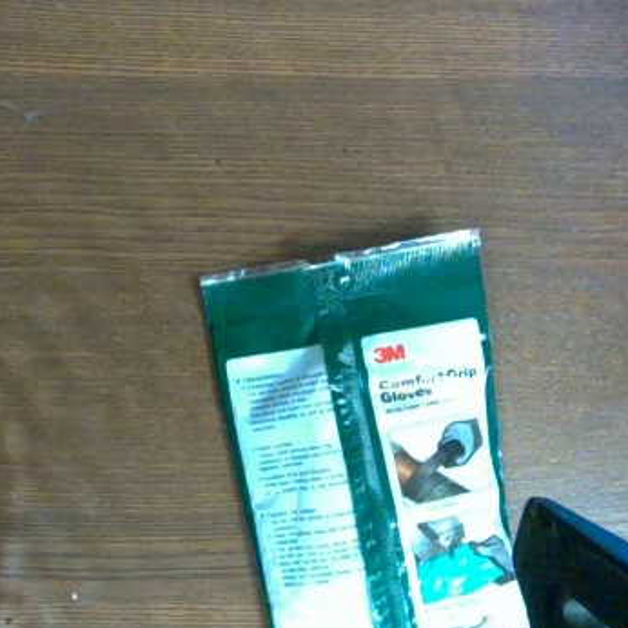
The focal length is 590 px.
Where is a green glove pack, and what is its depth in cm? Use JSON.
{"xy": [354, 356], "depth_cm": 29.9}
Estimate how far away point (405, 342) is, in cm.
29.8
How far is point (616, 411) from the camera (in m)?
0.313
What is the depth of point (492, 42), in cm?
32.0
